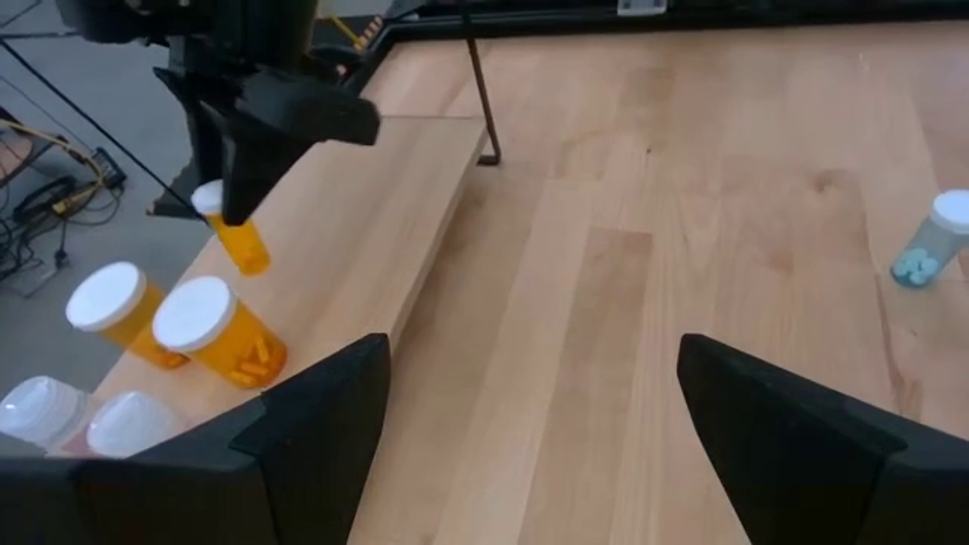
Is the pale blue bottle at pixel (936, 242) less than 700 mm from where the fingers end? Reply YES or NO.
YES.
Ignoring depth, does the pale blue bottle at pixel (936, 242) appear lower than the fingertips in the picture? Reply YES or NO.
NO.
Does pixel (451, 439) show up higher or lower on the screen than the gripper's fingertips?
Lower.
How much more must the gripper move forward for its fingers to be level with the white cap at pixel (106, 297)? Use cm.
16.6 cm.
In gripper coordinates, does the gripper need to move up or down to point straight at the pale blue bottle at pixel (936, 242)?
Down.
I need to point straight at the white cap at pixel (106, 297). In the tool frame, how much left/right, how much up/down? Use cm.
23.5 cm left, 5.3 cm down.
